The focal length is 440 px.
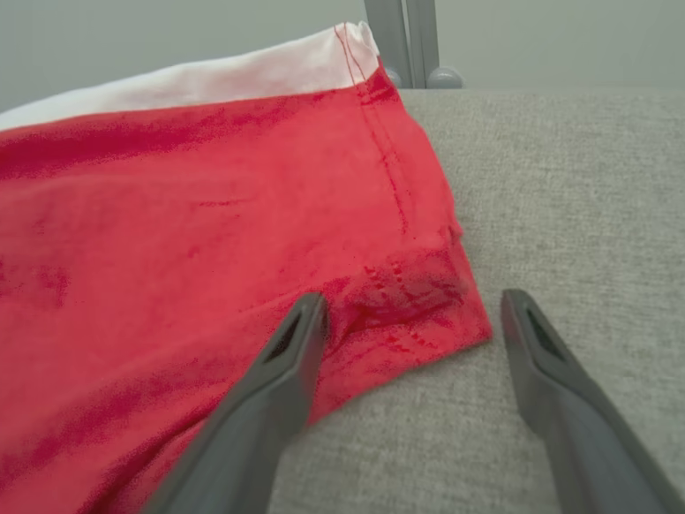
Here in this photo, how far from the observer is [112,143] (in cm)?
17.4

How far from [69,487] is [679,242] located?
0.158 meters

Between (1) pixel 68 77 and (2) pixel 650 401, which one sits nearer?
(2) pixel 650 401

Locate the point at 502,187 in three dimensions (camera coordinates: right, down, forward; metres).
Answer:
(0.054, -0.023, 0.143)

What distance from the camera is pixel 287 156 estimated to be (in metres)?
0.166

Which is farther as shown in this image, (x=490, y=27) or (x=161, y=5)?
(x=161, y=5)

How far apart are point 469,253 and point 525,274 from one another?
17mm

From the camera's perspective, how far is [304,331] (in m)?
0.095

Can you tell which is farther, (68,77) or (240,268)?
(68,77)

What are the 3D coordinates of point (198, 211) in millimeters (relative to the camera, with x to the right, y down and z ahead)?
(-46, -15, 148)

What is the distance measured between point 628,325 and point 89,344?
136 millimetres

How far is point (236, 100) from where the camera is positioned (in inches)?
7.21

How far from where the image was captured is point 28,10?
2.098 feet

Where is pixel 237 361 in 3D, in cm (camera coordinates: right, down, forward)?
(-2.5, 2.5, 10.7)

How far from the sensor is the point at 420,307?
0.106 meters

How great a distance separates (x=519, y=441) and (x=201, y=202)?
0.392ft

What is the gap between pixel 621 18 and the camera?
382mm

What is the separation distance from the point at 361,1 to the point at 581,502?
51.1 cm

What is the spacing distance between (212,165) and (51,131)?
0.058 m

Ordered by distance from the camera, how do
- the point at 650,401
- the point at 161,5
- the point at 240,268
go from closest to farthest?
the point at 650,401 < the point at 240,268 < the point at 161,5

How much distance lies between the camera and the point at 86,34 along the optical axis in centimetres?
63.5

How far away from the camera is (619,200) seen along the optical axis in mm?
128

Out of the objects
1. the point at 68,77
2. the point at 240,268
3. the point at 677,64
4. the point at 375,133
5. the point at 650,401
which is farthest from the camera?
the point at 68,77
